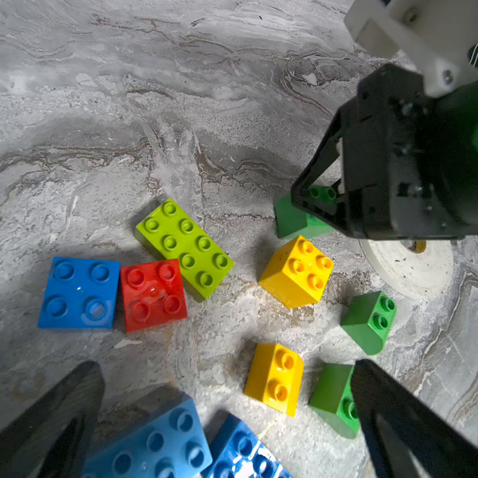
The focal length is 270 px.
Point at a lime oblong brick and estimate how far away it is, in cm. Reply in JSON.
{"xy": [173, 238], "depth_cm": 17.5}
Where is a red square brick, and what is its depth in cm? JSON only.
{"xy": [152, 283], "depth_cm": 14.6}
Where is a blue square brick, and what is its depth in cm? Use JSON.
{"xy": [83, 281], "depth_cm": 13.4}
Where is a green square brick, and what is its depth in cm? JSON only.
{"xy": [332, 404], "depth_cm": 17.1}
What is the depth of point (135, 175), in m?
0.206
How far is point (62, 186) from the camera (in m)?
0.184
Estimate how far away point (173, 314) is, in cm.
14.4
